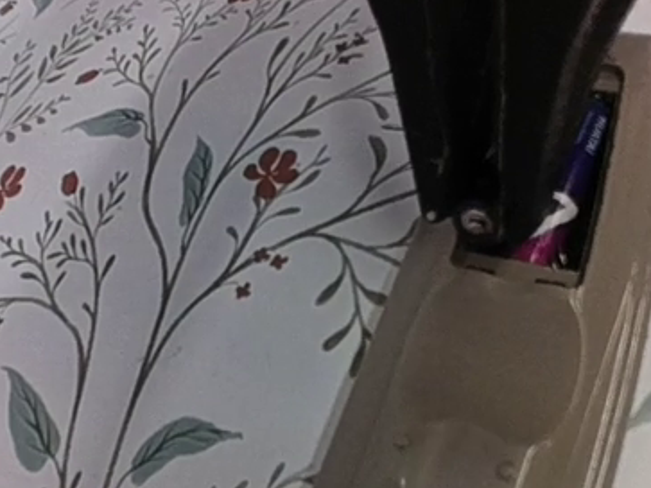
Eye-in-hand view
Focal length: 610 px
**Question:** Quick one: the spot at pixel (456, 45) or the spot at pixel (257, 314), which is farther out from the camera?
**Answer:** The spot at pixel (257, 314)

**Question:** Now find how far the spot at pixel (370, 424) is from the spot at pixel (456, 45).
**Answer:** Roughly 0.061 meters

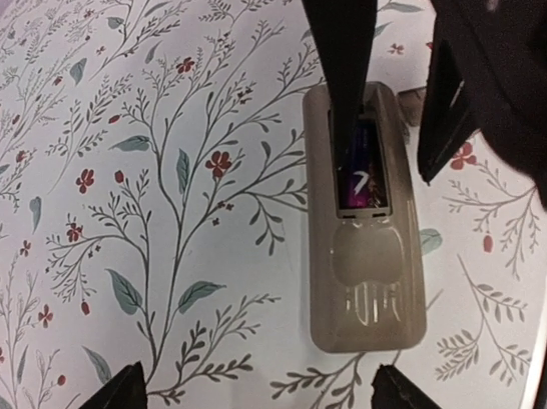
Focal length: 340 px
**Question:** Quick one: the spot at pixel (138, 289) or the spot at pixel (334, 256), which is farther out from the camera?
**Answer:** The spot at pixel (138, 289)

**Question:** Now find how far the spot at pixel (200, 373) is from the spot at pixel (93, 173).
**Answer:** Roughly 0.143 meters

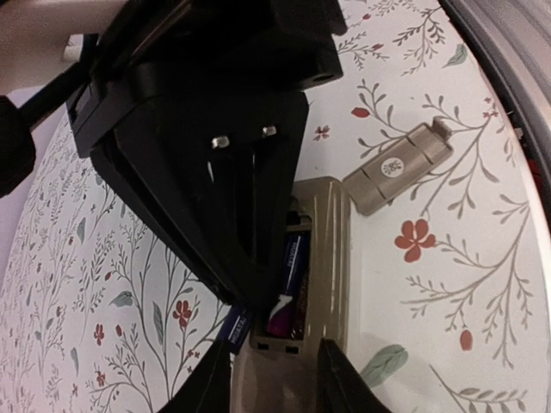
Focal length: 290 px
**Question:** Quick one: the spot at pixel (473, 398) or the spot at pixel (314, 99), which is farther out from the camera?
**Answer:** The spot at pixel (314, 99)

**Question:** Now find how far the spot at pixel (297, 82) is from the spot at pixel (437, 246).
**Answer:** Roughly 0.088 meters

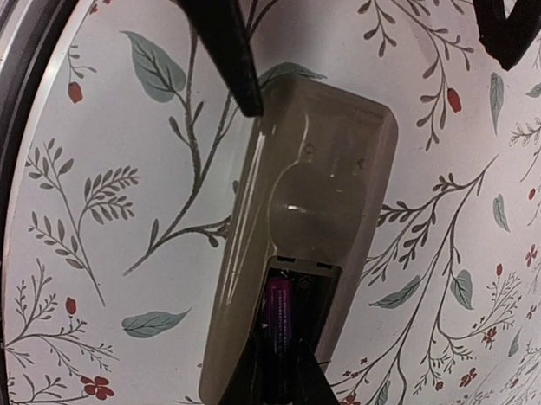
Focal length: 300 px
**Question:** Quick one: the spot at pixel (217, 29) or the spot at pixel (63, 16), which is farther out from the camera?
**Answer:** The spot at pixel (63, 16)

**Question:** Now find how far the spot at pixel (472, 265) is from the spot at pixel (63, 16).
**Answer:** Roughly 0.221 meters

